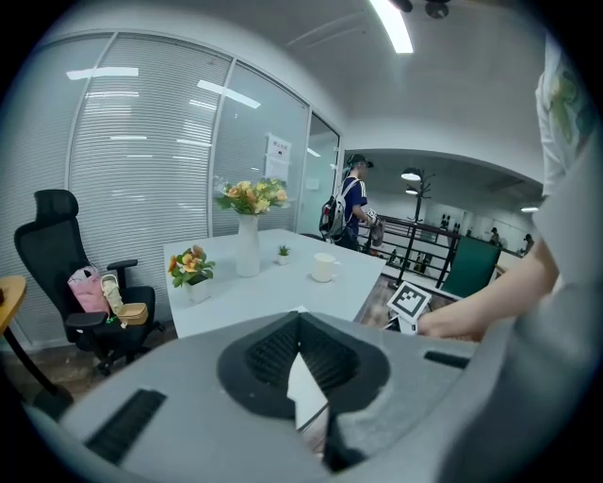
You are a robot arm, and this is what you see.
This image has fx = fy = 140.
- Please tell me the depth of the point at <325, 152> as seen from the camera. (Unit: m)
- 2.016 m
- Camera-to-point at <255, 182> range? (Unit: m)
- 1.269 m
- Which one is less deep in the scene, the point at <375, 265> or the point at <275, 284>?
- The point at <275, 284>
- Checking: how far is the point at <341, 253> from my camera right now? (Unit: m)
- 0.886 m
- The point at <216, 223> is less than 0.5 m from camera, true? (Y/N)
- N
- So how far is the point at <341, 253> from the point at <216, 223>? (Unit: m)
- 1.027 m
